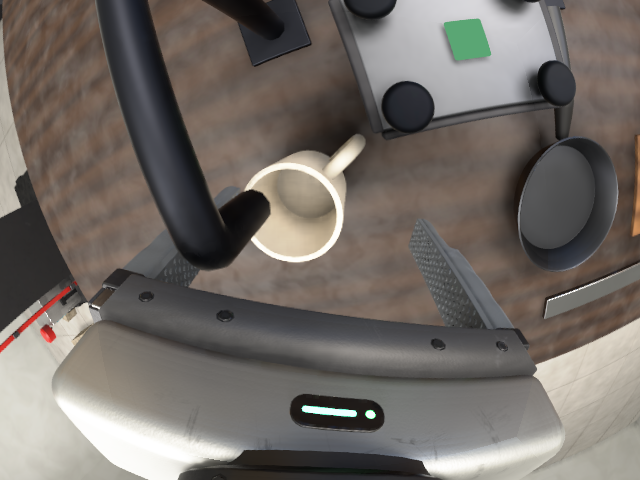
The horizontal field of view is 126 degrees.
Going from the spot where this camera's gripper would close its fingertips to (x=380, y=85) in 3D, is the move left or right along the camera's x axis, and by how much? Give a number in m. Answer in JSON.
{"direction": "right", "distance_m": 0.026}

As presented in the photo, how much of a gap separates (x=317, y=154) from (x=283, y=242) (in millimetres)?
83

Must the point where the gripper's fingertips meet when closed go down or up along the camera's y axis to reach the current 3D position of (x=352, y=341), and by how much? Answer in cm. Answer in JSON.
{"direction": "down", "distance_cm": 4.2}

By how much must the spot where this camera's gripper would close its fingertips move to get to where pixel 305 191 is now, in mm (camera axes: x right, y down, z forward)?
(-19, -31, 74)

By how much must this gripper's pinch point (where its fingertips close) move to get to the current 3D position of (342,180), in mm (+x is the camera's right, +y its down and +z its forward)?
(14, -35, 39)

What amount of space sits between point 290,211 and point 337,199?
0.343ft

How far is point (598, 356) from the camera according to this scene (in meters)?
1.263

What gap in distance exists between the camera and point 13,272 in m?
0.669

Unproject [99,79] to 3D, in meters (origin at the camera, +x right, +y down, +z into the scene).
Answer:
(-0.281, -0.205, 0.255)

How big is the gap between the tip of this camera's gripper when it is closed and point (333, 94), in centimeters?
12.3

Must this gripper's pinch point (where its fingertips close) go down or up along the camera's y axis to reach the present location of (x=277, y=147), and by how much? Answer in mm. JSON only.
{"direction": "up", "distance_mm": 74}

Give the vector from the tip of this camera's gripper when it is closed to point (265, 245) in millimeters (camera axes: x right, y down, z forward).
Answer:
(-48, 21, 15)

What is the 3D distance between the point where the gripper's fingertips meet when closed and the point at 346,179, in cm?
8.4

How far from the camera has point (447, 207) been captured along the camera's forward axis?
27.3 cm

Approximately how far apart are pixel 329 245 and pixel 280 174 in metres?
0.105

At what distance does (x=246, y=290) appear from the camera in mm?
351

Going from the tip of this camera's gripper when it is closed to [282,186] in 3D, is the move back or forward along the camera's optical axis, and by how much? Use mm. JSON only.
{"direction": "forward", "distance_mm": 75}

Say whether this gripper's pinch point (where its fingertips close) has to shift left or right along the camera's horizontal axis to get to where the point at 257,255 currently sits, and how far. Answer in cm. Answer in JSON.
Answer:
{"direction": "left", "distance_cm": 7.7}

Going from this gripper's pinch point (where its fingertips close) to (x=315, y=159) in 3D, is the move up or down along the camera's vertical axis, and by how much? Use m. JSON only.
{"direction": "up", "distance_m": 0.047}

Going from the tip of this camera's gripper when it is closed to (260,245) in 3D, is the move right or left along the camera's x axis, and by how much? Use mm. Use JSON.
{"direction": "left", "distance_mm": 51}
